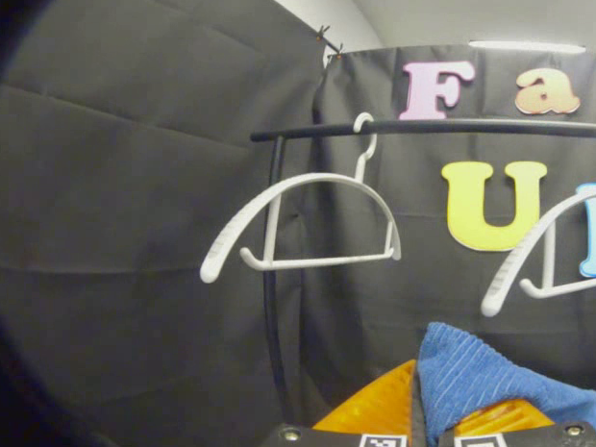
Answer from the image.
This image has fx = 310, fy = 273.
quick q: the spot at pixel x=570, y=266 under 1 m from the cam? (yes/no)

Yes

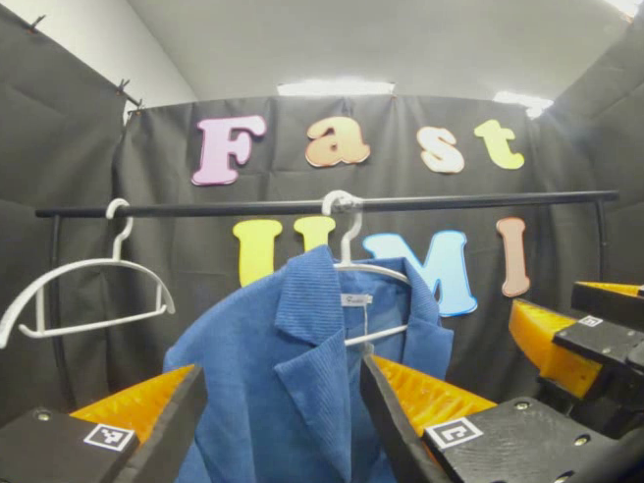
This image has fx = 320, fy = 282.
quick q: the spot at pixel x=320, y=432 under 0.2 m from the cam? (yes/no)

No

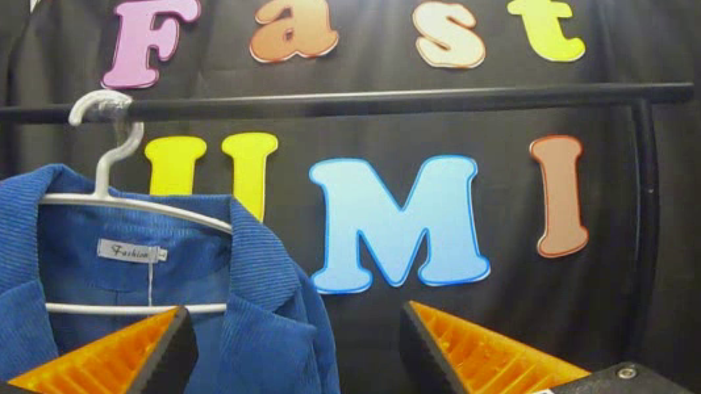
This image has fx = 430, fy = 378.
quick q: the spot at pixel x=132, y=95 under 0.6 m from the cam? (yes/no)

No

